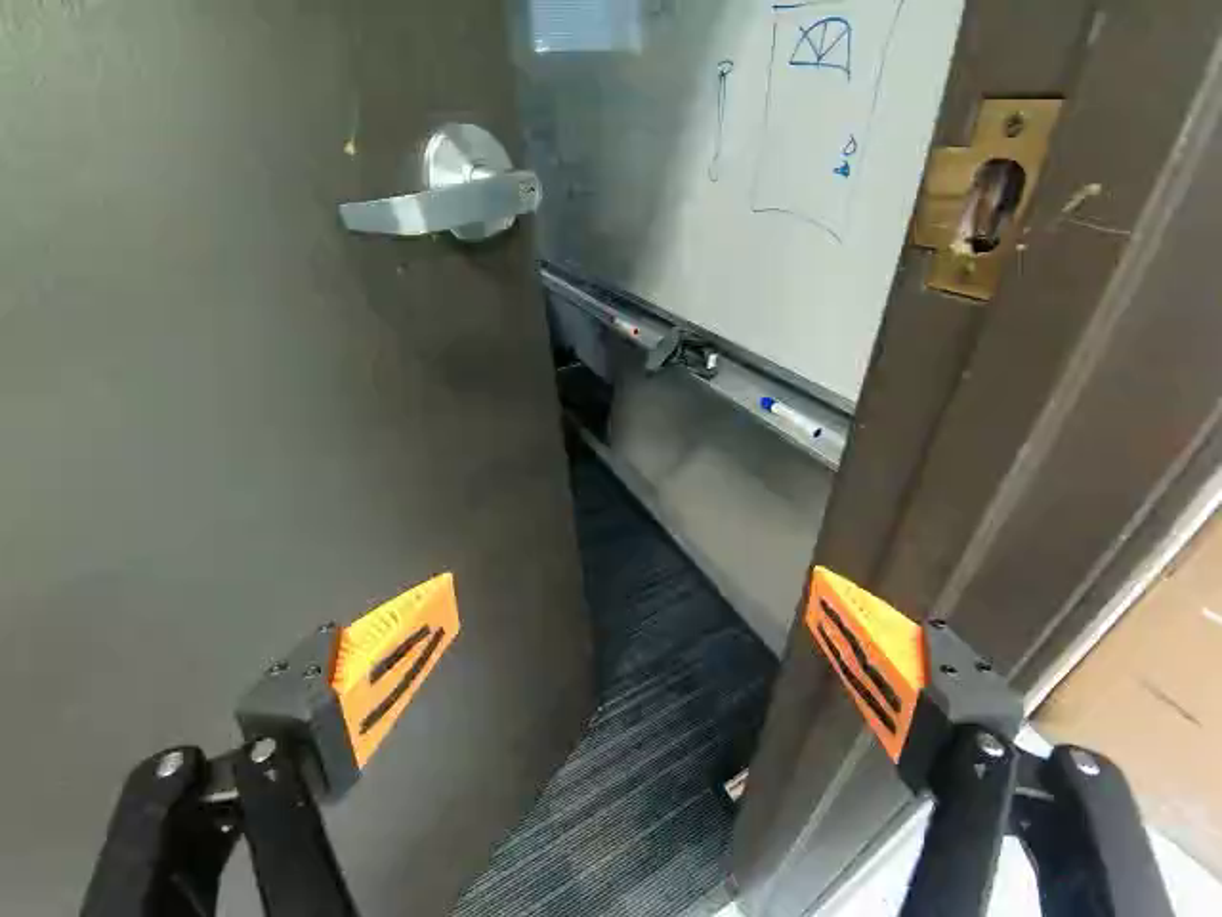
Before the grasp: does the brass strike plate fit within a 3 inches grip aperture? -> yep
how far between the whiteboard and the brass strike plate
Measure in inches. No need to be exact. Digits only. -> 19
